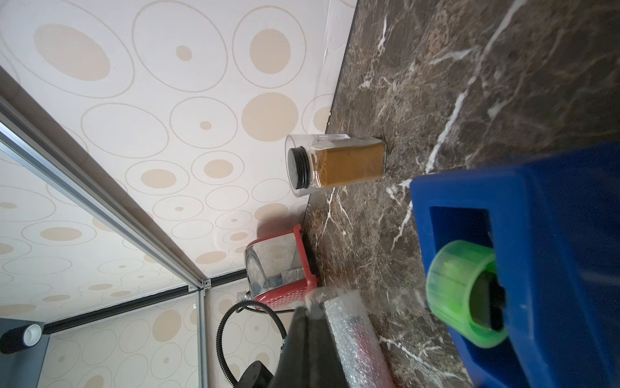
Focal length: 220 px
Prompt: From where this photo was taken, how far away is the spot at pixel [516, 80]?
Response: About 12.4 centimeters from the camera.

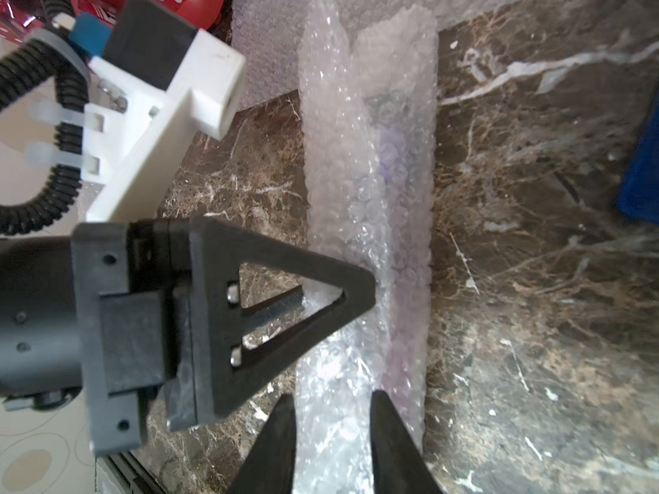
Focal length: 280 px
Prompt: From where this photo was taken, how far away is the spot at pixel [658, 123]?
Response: About 11.0 centimeters from the camera.

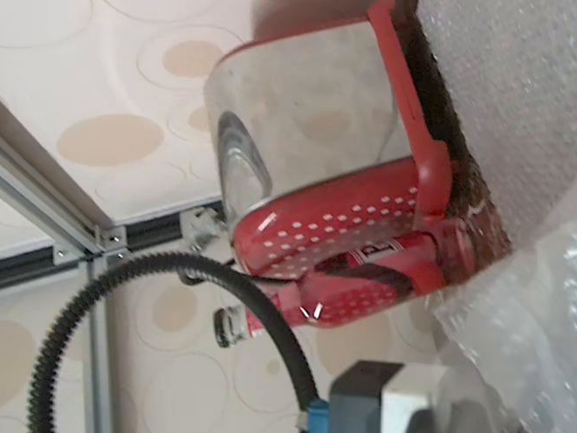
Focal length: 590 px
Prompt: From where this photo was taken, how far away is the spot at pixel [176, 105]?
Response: About 70.4 centimeters from the camera.

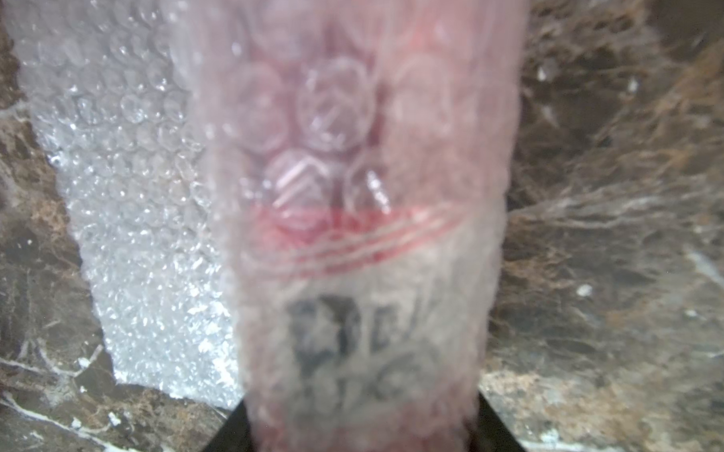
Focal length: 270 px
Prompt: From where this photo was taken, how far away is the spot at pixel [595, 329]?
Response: About 8.9 centimeters from the camera.

